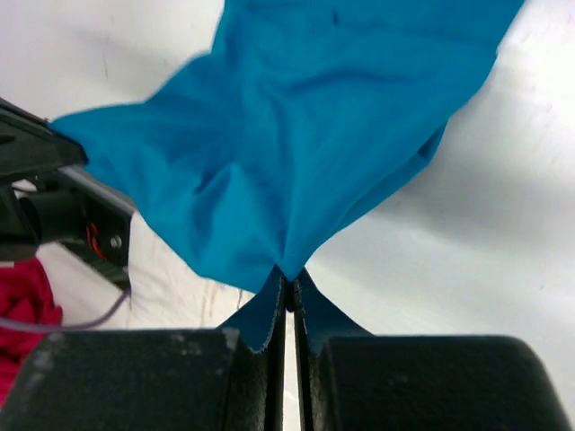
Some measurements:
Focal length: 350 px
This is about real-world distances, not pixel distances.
the spot at pixel (106, 176) → the spot at pixel (295, 74) length ... 0.15 m.
dist the spot at pixel (454, 48) to the spot at pixel (16, 321) ... 0.64 m.
line length the spot at pixel (305, 333) to the spot at pixel (237, 42) ... 0.27 m.
